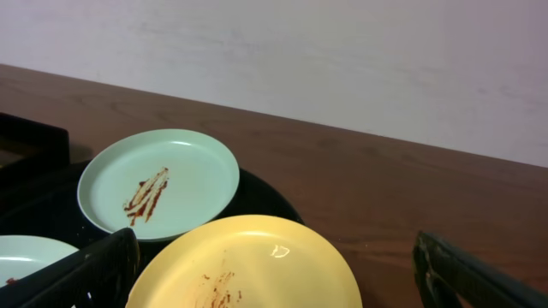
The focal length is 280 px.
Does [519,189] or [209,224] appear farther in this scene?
[519,189]

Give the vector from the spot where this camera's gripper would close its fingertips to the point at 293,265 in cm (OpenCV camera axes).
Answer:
(2.2, 7.7, 18.0)

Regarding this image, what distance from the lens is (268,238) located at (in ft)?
0.981

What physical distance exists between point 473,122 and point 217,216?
0.504 meters

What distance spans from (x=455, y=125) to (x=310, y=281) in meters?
0.453

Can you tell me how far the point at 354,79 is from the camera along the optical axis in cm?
52.9

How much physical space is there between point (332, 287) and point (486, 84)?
478mm

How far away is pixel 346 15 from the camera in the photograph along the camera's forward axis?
0.481m

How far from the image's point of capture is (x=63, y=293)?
0.062 m

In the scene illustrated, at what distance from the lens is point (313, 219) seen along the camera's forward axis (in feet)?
1.191

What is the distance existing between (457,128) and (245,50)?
17.38 inches

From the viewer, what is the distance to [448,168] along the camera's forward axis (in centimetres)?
51.9

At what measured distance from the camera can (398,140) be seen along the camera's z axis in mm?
581

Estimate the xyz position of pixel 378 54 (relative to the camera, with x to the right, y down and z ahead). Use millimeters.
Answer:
(193, -178, 501)

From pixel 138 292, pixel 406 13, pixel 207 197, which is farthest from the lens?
pixel 406 13

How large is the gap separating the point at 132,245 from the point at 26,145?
0.459 m

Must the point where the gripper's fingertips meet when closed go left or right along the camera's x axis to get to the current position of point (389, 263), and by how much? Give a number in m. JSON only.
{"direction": "right", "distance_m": 0.134}

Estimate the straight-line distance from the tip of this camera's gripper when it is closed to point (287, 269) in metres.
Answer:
0.195

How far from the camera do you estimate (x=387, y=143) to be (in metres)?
0.582

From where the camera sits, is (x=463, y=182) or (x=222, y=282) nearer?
(x=222, y=282)

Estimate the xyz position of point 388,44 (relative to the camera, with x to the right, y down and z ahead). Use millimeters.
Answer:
(207, -193, 489)

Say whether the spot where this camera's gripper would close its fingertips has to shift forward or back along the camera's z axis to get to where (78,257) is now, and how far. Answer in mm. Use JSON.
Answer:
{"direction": "back", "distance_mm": 25}

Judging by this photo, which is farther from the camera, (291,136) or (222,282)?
(291,136)

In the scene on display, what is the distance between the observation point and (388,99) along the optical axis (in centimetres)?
53.5

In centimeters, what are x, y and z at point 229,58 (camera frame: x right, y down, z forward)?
(-8.7, -19.3, 56.8)

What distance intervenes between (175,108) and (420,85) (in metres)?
0.501

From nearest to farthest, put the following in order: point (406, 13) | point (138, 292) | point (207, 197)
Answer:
point (138, 292)
point (207, 197)
point (406, 13)
